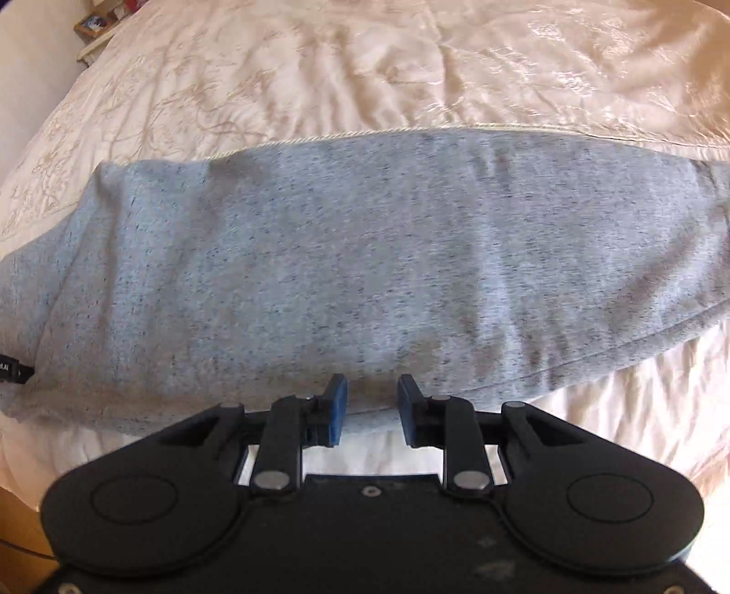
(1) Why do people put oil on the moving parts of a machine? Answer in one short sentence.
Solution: Oil reduces friction, so the parts move smoothly and wear out more slowly.
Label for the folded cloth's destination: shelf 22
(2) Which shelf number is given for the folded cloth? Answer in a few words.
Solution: Shelf 22
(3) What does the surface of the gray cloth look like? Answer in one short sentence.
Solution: It is a heathered gray with small darker flecks.
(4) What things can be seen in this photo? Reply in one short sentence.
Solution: A piece of gray fabric lies on a shiny cream bedspread, with a black gripper in front.
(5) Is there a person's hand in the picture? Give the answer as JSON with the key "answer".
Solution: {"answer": "no"}
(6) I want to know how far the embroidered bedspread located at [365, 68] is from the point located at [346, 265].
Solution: 20.4 centimeters
